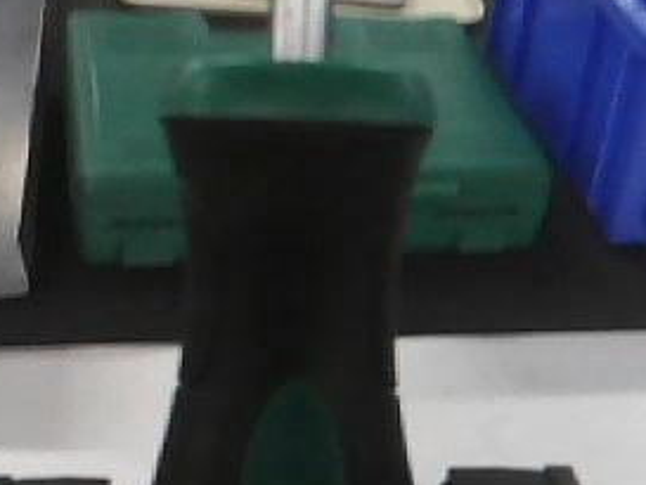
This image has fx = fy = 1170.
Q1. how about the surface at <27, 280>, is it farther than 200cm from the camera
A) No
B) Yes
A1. A)

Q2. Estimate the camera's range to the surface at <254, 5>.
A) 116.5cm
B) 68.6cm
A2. A)

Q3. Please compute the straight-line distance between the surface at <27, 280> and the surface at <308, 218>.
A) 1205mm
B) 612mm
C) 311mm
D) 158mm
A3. B)

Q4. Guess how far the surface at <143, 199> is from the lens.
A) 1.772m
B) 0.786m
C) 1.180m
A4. B)

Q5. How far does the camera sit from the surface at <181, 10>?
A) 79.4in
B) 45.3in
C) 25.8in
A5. B)

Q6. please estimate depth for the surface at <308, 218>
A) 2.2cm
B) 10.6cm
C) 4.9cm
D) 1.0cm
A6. B)

